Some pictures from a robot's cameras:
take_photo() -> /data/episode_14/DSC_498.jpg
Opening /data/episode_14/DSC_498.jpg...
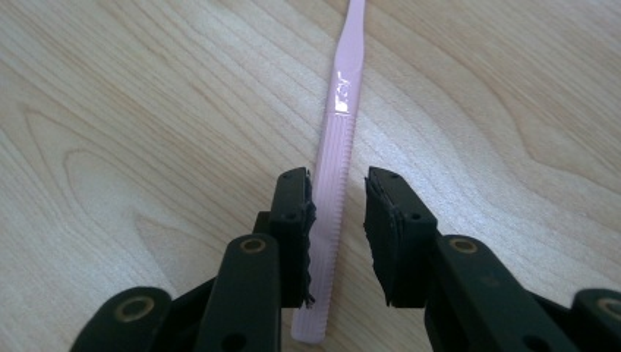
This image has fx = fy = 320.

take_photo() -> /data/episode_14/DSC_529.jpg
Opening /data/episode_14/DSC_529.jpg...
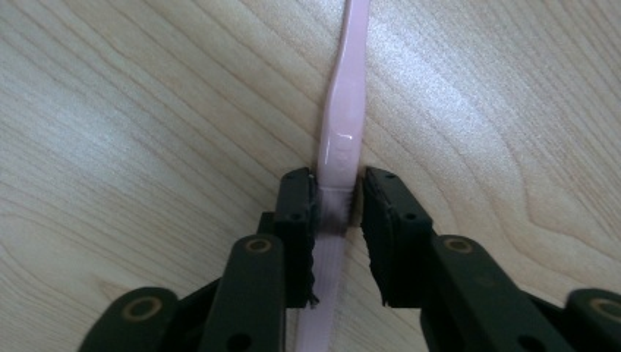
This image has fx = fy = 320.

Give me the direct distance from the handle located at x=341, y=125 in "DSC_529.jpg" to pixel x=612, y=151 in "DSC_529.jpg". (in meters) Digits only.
0.096

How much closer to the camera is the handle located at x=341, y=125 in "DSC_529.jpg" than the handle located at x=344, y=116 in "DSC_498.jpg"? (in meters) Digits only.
0.042

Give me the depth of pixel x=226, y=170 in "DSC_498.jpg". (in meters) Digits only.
0.131

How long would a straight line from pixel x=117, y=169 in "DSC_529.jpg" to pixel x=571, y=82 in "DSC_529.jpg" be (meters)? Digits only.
0.151

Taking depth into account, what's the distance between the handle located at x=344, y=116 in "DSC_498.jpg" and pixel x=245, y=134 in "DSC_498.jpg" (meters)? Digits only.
0.042

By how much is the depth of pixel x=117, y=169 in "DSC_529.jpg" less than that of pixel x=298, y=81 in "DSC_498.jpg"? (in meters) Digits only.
0.027

